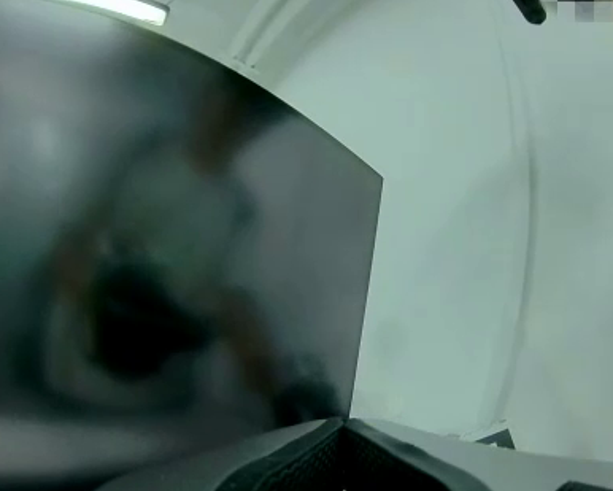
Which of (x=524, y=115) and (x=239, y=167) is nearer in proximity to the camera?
(x=239, y=167)

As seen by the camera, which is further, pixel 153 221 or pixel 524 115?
pixel 524 115

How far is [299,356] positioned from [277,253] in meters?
0.088

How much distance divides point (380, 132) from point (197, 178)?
725 millimetres

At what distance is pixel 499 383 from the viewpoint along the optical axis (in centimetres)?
26.6

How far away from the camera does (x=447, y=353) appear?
14.08 inches

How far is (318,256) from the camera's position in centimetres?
20.8

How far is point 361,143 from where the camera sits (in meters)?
0.797

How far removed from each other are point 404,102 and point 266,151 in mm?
708

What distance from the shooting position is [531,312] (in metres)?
0.269

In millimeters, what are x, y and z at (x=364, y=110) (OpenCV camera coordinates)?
(199, -509, 856)

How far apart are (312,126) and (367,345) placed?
0.472m

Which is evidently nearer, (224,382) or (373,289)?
(224,382)

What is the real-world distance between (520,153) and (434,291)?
32.5cm

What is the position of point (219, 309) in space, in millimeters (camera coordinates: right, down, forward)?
(-57, 40, 151)

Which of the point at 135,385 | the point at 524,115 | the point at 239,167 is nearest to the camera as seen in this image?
the point at 135,385

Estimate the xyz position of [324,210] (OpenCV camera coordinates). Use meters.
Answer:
(0.016, -0.031, 0.217)

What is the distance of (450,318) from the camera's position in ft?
1.242

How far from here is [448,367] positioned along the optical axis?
1.133 ft

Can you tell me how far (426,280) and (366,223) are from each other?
0.919ft

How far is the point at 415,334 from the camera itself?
426 millimetres

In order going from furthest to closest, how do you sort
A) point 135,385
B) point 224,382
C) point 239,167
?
point 239,167 → point 224,382 → point 135,385

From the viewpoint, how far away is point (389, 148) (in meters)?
0.675
